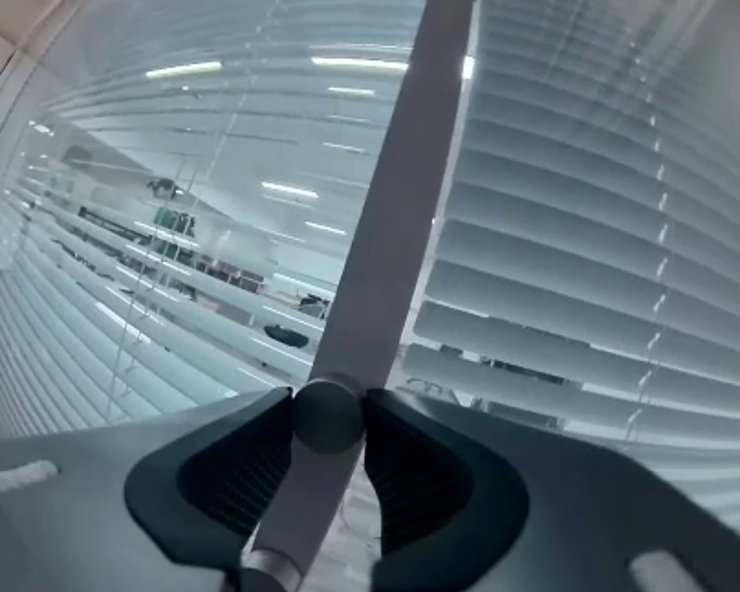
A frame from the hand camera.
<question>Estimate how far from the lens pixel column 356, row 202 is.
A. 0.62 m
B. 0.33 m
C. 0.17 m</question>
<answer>C</answer>
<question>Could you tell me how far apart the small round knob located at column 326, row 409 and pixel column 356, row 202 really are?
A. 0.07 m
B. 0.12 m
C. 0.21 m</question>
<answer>B</answer>
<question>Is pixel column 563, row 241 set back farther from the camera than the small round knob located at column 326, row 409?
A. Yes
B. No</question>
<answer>A</answer>
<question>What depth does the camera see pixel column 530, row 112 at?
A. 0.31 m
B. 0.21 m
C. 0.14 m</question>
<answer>C</answer>
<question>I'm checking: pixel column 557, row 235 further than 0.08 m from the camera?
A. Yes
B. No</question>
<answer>A</answer>
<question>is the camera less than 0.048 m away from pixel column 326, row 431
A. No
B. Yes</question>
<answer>A</answer>
